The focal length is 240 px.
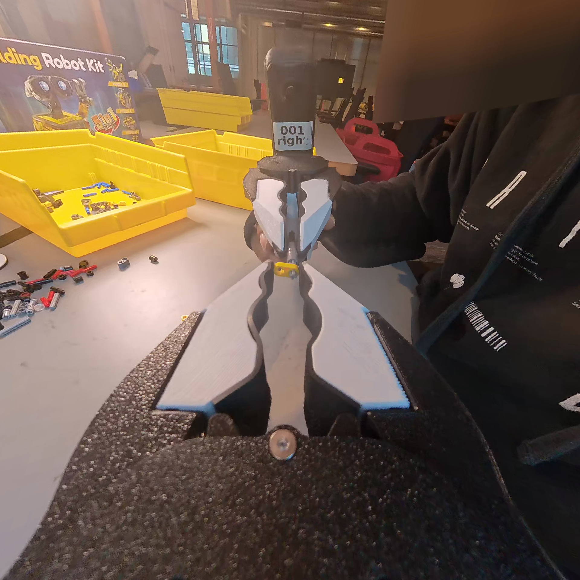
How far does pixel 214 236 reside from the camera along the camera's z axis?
0.410m

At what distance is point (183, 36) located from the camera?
2.634 metres

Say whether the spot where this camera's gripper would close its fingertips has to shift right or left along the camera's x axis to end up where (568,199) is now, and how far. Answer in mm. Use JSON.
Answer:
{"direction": "right", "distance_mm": 183}

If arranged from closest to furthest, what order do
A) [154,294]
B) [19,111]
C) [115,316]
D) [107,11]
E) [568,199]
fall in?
[568,199] → [115,316] → [154,294] → [19,111] → [107,11]

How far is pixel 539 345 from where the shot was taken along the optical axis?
5.81 inches

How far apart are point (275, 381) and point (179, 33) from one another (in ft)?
14.487

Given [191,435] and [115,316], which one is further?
[115,316]

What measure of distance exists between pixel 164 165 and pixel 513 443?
0.556 m

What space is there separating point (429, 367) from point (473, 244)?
21.2 cm

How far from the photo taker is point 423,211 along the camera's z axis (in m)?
0.374

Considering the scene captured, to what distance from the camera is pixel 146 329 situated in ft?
0.815

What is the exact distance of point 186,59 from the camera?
103.69 inches

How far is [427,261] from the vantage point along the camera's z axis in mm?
412

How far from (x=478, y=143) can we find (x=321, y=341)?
0.316m

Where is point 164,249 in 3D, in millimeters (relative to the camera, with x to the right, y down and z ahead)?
(-188, -60, 365)

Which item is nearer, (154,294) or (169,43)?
(154,294)

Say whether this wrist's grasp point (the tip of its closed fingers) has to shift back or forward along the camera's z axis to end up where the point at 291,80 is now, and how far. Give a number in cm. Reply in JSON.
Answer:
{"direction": "forward", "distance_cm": 5.4}

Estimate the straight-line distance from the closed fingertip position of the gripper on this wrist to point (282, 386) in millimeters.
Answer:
117

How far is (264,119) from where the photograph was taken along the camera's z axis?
127.6 cm

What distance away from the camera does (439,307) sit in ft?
0.818

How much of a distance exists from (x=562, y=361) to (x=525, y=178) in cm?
14.6

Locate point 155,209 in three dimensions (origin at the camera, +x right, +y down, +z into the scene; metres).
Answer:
(-0.207, -0.123, 0.374)

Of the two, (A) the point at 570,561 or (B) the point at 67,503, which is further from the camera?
(A) the point at 570,561

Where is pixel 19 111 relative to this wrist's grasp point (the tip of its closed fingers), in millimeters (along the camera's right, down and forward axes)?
(-471, -296, 271)

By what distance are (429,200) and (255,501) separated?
40.9 cm

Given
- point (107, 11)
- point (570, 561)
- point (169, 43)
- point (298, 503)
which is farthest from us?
point (169, 43)

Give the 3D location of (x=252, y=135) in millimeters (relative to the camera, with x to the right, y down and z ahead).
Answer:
(-141, -574, 905)
